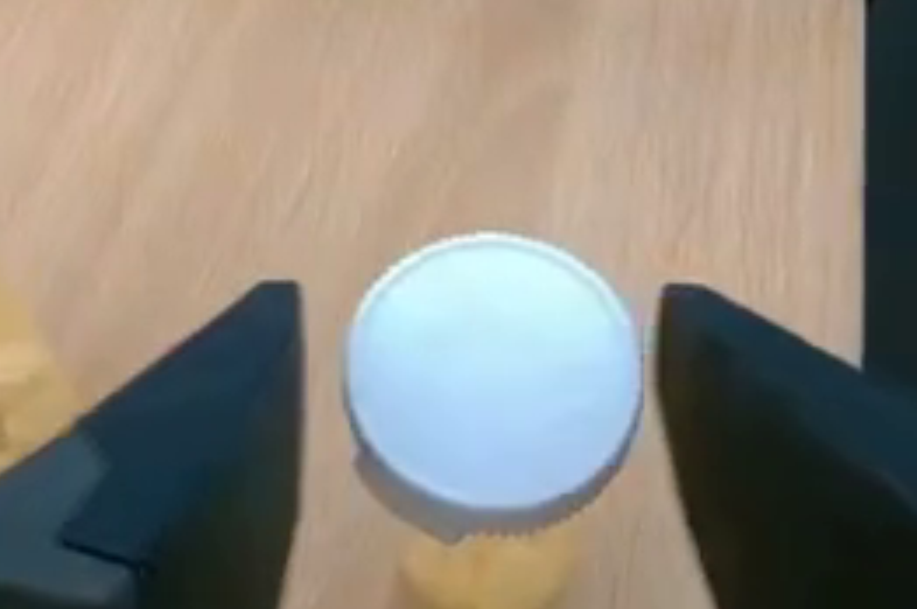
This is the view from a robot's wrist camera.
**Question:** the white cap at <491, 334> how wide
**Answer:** 2.6cm

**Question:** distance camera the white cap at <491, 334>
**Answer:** 10.3cm

